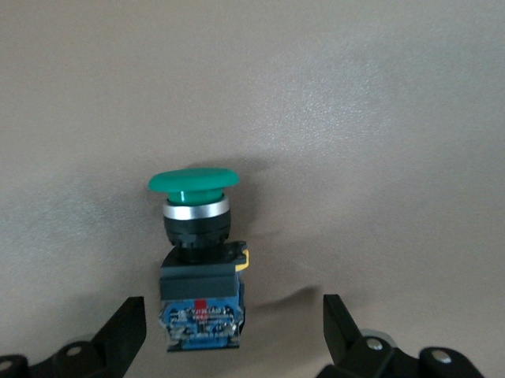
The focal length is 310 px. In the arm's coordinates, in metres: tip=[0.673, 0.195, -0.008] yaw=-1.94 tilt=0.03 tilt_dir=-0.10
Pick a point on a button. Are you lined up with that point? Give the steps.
Button: pixel (198, 261)
Going straight down, the gripper lands at: (234, 301)
Offset right in the picture ≈ -0.013 m
Offset up in the picture ≈ 0.031 m
Picture right, in the arm's axes = (cos(yaw), sin(yaw)) = (cos(-1.94), sin(-1.94)) = (-0.361, -0.933)
Picture up, in the arm's axes = (-sin(yaw), cos(yaw)) = (0.933, -0.361)
Move = offset right × picture right + offset up × picture up = -0.013 × (-0.361, -0.933) + 0.031 × (0.933, -0.361) = (0.034, 0.001) m
Goal = tip + move = (0.673, 0.195) + (0.034, 0.001) = (0.707, 0.196) m
Length of the move = √(0.034² + 0.001²) = 0.034 m
Lined up (within 0.02 m)? 0.034 ≥ 0.02, so no
